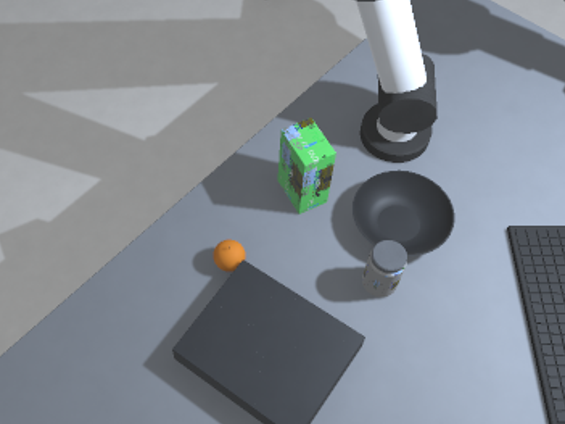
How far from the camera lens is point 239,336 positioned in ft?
4.16

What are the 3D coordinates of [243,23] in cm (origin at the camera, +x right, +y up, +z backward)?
(-14.1, 66.7, -254.5)

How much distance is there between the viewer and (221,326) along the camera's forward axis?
127.5 centimetres

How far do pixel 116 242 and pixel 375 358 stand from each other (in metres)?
1.02

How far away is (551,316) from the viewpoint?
1.36 meters

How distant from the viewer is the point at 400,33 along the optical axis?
1.25 metres

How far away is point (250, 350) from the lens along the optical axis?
49.44 inches

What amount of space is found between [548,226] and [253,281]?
0.57 metres

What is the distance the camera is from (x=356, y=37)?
8.278 feet

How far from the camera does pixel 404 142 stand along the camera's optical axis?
1513 millimetres

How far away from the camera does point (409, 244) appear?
1.43m

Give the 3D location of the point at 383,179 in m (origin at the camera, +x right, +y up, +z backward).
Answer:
(0.194, 0.064, -1.466)

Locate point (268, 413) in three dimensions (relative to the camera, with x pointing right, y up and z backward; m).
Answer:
(-0.027, -0.333, -1.204)

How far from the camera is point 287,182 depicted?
1.44 meters
